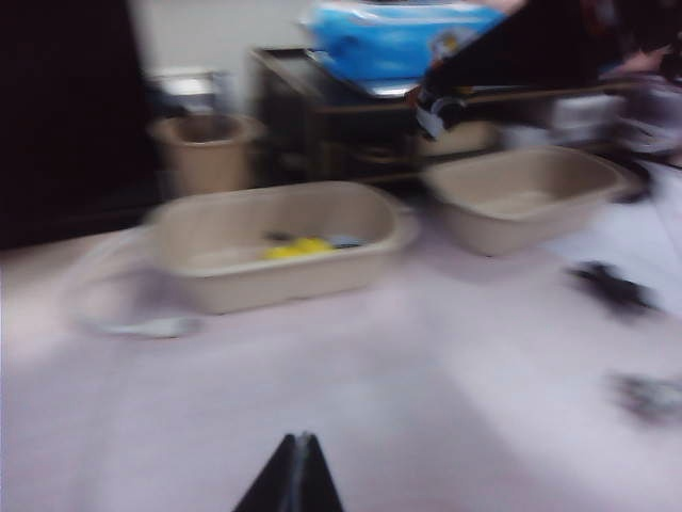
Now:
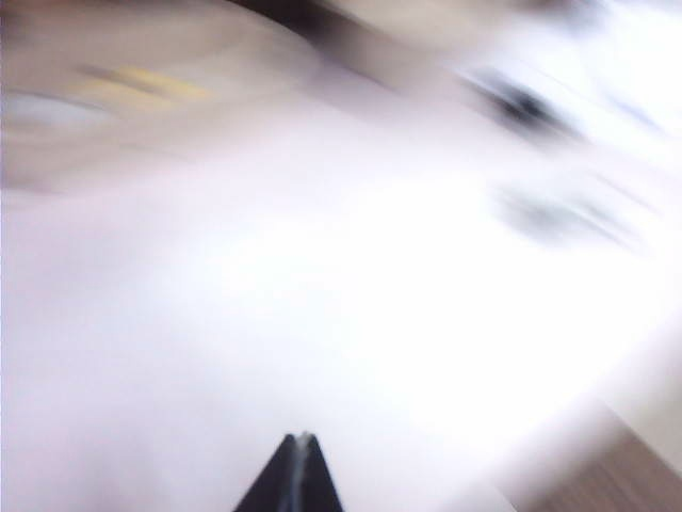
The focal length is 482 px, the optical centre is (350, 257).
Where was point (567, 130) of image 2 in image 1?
[667, 318]
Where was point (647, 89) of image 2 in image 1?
out of view
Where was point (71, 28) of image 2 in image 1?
[253, 207]
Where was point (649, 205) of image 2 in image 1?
out of view
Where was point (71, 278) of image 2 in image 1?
[239, 411]
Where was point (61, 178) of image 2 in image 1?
[232, 323]
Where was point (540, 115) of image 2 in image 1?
[640, 301]
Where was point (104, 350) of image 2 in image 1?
hidden
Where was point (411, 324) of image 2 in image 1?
[529, 495]
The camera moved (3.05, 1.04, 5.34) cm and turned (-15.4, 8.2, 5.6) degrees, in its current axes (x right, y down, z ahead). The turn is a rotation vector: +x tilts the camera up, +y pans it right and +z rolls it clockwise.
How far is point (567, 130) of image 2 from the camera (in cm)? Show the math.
Match in image 1: (667, 318)
Lens distortion: small
Without the rotation = (667, 318) rotated by (15.4, -8.2, -5.6) degrees = (577, 162)
Shift in y = 162 - 130 = 32 px
Pixels from centre = 162 - 257 = -95 px
Depth = (focal length * move down - pixels from centre * move ahead) / shift = (482 * 1.04 - (-95) * 5.34) / 32 = (501.28 - (-507.3)) / 32 = 1008.58 / 32 = 31.5 cm
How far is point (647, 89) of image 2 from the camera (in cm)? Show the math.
Match in image 1: out of view, so can't triangulate
Estimated depth: about 36.9 cm
